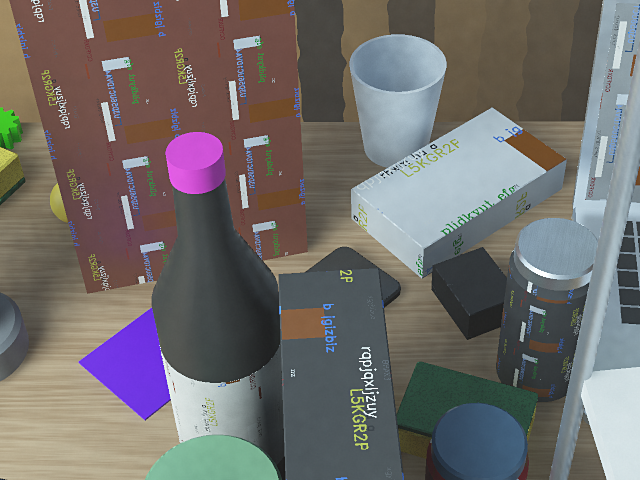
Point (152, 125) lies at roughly 83.5 centimetres from the camera.
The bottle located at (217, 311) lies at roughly 65.6 centimetres from the camera.
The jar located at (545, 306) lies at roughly 77.3 centimetres from the camera.
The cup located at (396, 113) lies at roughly 97.8 centimetres from the camera.
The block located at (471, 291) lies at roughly 89.3 centimetres from the camera.
